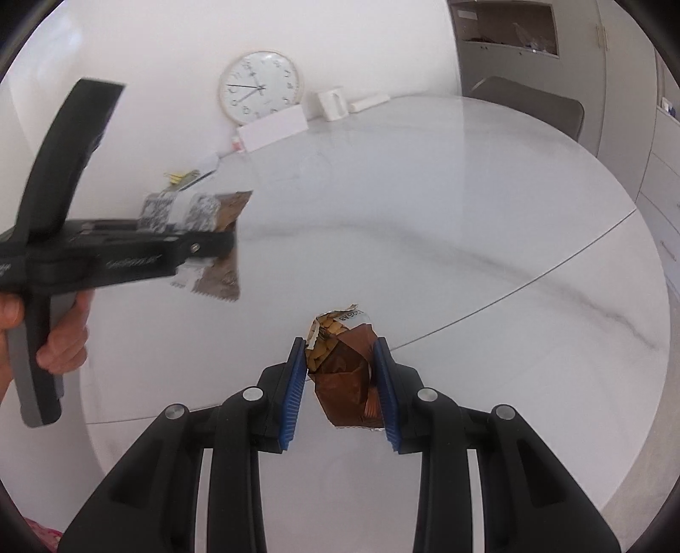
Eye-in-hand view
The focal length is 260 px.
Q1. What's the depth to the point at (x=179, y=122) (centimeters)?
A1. Close to 60.7 cm.

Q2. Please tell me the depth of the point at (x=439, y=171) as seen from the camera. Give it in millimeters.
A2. 368 mm, roughly.

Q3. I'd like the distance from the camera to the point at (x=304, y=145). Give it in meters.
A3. 0.576 m, roughly.

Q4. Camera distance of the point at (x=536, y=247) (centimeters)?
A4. Depth: 23.3 cm.

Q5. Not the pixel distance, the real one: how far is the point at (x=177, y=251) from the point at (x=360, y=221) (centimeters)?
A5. Looks like 25.0 cm.

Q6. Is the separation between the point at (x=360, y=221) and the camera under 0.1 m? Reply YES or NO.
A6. NO

